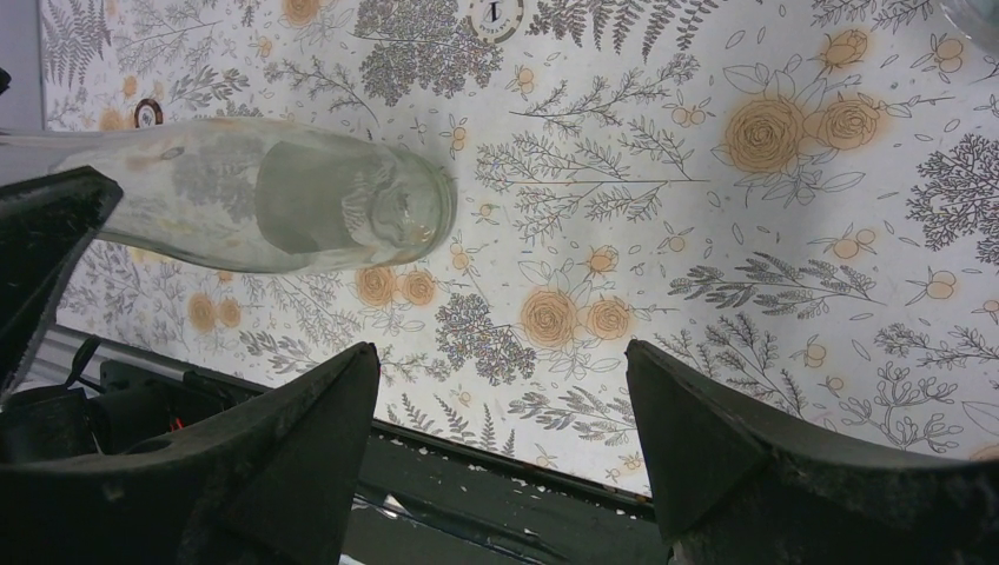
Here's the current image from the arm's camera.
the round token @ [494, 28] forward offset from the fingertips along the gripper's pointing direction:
10.9 inches.
